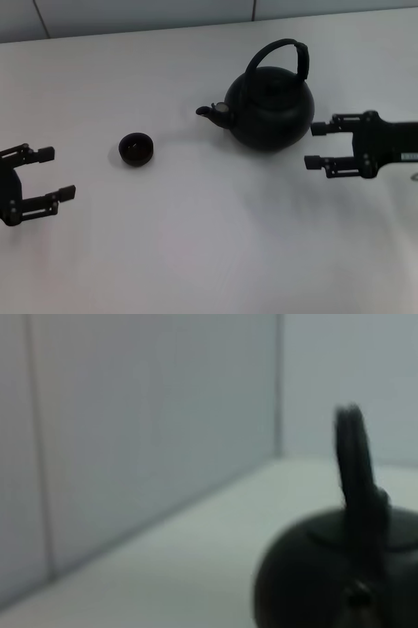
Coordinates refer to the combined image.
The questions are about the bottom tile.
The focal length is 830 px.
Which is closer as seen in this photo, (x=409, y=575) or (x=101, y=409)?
(x=409, y=575)

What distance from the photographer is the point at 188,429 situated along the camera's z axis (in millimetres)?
780

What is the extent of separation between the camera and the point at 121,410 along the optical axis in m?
0.686

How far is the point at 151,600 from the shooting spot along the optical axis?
59.3cm

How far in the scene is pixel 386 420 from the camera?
90.3 centimetres

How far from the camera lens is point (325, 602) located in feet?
1.397

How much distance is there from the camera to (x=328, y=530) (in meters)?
0.458

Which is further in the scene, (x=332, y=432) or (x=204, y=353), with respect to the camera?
(x=332, y=432)

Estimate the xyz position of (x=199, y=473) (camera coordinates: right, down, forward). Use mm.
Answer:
(-9, 3, 809)

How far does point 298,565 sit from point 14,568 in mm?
240

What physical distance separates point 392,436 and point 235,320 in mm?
218

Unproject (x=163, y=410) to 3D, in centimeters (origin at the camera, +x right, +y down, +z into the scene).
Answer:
(-3.9, -5.3, 73.9)

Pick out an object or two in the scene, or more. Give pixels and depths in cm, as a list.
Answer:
- pot [372,597]: 38.9 cm

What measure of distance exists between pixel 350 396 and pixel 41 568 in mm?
430

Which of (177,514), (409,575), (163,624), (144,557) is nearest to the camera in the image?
(409,575)

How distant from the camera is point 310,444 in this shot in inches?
37.38

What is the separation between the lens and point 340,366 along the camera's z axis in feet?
2.981

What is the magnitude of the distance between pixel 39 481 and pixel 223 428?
27.5 cm
